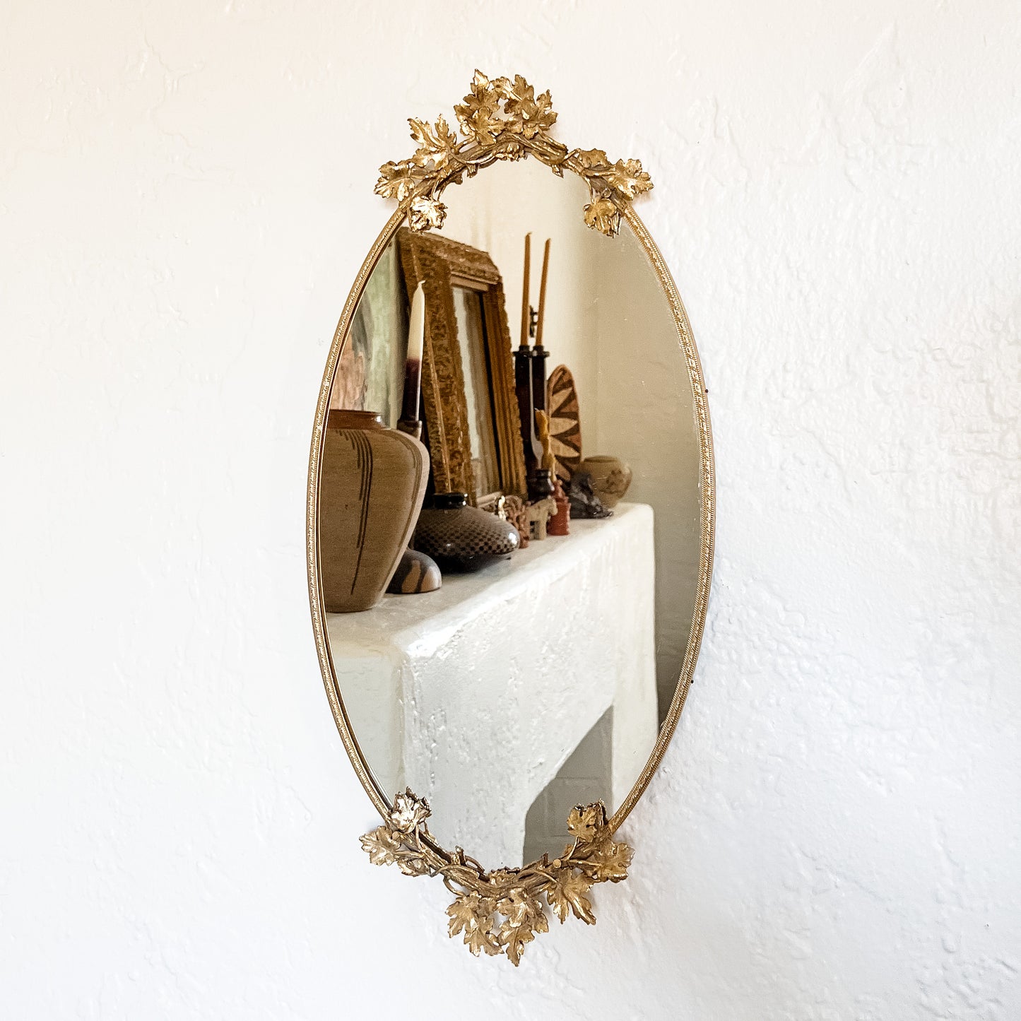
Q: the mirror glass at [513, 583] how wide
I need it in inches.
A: 10.6 in
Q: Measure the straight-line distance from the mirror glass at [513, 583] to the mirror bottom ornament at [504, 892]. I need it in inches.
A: 9.0 in
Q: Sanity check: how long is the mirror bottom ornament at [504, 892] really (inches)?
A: 7.4 in
